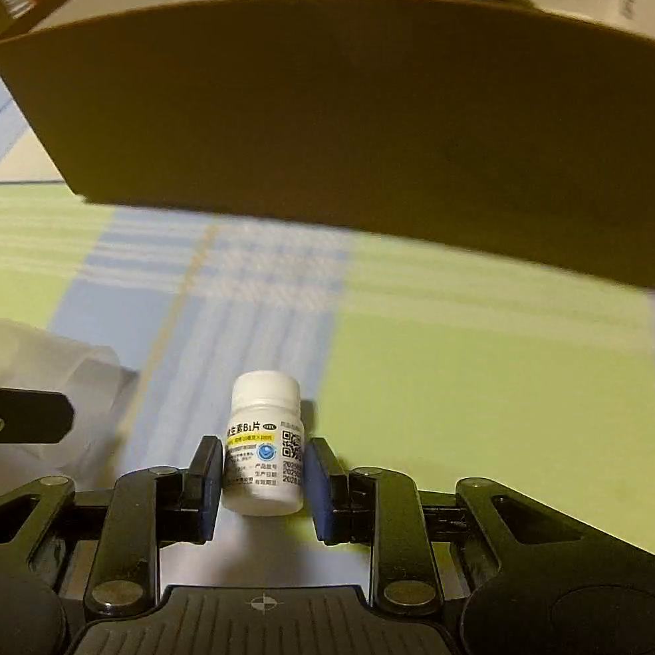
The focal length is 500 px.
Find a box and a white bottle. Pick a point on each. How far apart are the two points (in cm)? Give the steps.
Box: at (229, 64), depth ≈ 17.1 cm
White bottle: at (265, 433), depth ≈ 13.7 cm
Offset across the image ≈ 13.2 cm
Depth offset = 17.1 - 13.7 = 3.4 cm
Distance = √(offset across the image² + depth offset²) = √(13.2² + 3.4²) = 13.6 cm
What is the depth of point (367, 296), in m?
0.215
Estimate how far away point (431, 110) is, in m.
0.159
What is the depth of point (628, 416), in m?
0.159
